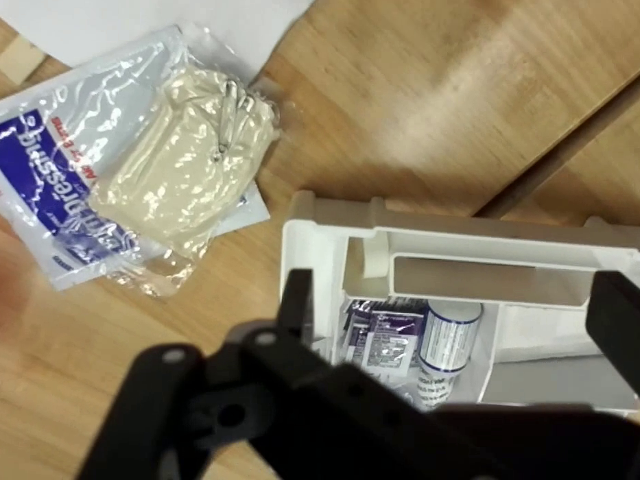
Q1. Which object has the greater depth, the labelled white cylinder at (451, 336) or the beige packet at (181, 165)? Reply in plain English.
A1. Of the labelled white cylinder at (451, 336) and the beige packet at (181, 165), the one with the larger depth is the labelled white cylinder.

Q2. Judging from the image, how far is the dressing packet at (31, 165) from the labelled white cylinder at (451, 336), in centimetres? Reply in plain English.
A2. The direct distance between the dressing packet at (31, 165) and the labelled white cylinder at (451, 336) works out to 24.2 cm.

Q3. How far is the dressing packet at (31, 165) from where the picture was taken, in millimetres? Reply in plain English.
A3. In camera coordinates, the dressing packet at (31, 165) has a depth of 255 mm.

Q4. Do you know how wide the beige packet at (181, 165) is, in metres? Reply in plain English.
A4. Measured across, the beige packet at (181, 165) comes to 0.055 m.

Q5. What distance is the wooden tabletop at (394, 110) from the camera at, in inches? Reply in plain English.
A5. The estimated depth of the wooden tabletop at (394, 110) from the camera is 10.2 in.

